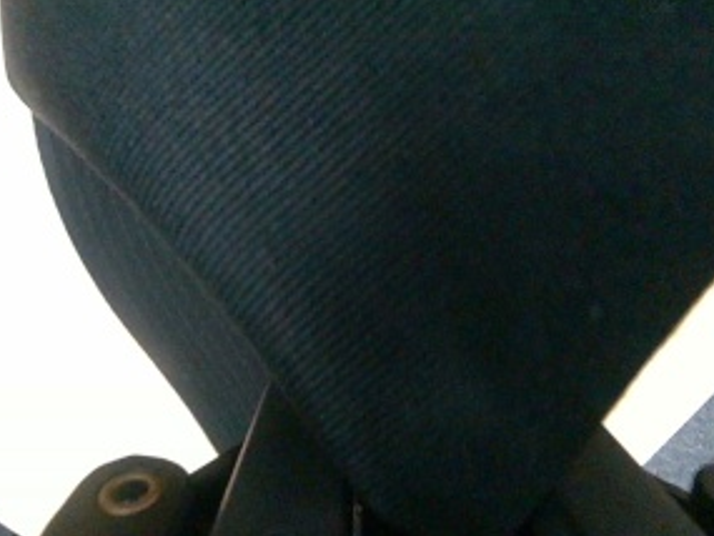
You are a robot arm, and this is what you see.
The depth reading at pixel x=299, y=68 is 67 millimetres.
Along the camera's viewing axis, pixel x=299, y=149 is 68 millimetres out.
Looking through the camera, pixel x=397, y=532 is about 68 millimetres away.
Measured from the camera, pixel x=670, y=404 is 223 millimetres away.
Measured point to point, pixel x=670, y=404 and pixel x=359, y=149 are 213 millimetres apart.
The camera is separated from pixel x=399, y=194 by 66 millimetres.
